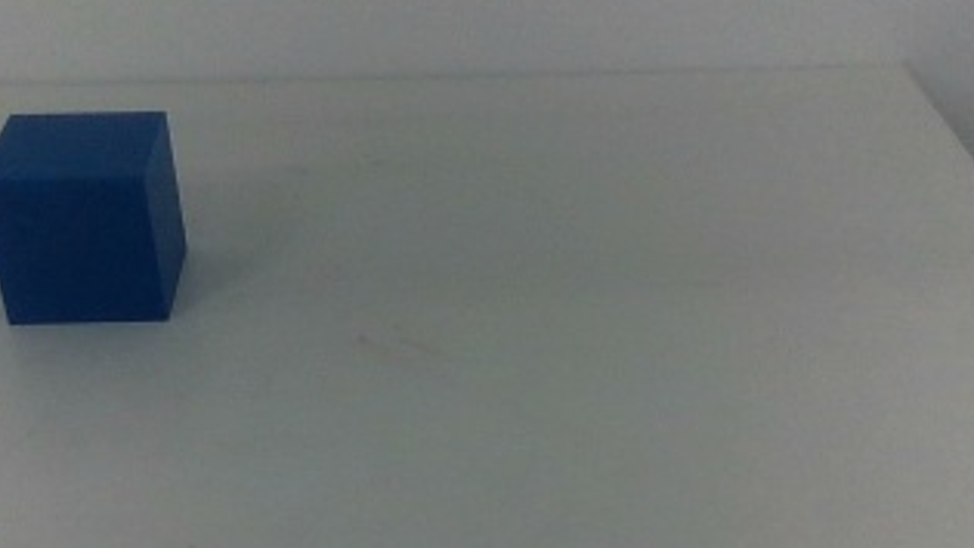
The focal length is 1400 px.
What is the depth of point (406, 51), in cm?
62.6
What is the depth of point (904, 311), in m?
0.46
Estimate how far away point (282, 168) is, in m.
0.56
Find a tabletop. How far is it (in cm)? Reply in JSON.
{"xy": [638, 416], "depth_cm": 41.4}
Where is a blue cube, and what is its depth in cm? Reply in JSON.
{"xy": [78, 215], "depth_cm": 43.3}
